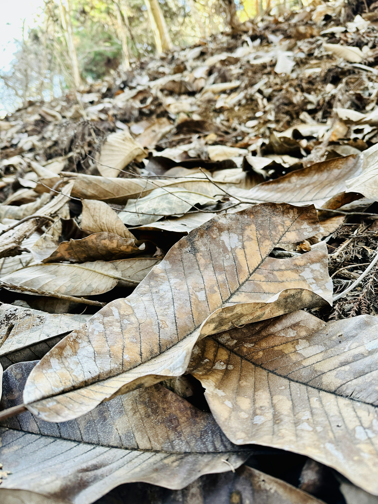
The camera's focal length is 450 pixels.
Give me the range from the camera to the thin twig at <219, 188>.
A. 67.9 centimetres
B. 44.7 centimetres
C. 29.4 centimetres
B.
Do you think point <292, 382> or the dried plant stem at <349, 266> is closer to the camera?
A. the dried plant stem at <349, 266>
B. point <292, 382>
B.
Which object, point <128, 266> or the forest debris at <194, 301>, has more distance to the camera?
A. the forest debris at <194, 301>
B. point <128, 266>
B.
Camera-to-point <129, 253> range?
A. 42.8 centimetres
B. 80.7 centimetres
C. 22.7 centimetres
A.
